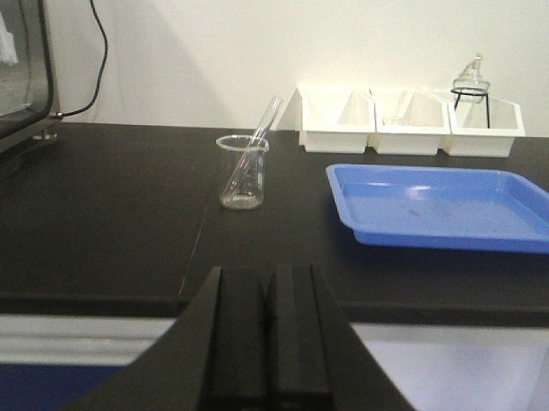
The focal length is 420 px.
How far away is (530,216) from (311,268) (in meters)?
0.651

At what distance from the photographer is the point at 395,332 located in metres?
0.444

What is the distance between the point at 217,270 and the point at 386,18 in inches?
41.78

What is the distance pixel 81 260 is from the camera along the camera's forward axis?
49.7cm

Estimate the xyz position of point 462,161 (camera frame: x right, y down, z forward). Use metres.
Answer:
(0.428, -0.065, 0.893)

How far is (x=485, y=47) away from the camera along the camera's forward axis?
1.044 m

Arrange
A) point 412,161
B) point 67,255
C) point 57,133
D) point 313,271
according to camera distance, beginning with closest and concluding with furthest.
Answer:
point 313,271 < point 67,255 < point 412,161 < point 57,133

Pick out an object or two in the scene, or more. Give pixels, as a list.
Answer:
- beaker (242, 176)

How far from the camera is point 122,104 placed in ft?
3.650

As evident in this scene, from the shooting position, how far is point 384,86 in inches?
42.70

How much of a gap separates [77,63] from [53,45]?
0.068 metres

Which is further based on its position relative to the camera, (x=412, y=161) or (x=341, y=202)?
(x=412, y=161)

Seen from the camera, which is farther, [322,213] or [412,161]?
[412,161]

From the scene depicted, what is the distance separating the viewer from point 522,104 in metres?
1.091

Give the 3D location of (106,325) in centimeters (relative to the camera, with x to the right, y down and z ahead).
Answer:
(-16.0, 14.0, 44.7)

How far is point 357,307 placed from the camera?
43.0 centimetres

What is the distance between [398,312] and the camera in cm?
43.3

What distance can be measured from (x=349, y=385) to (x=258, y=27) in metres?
1.063
